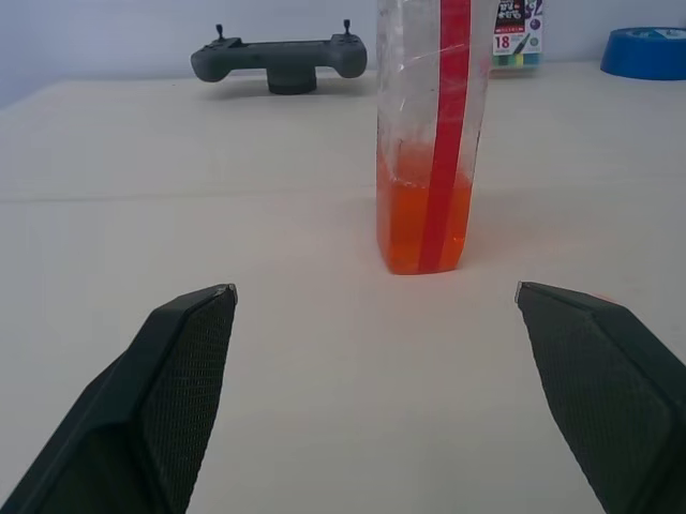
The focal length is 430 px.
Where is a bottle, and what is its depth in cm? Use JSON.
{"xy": [434, 43], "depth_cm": 17.7}
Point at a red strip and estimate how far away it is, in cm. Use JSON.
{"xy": [442, 184], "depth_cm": 20.7}
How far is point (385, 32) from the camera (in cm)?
18.4
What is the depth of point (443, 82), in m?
0.184
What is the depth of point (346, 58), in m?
0.480
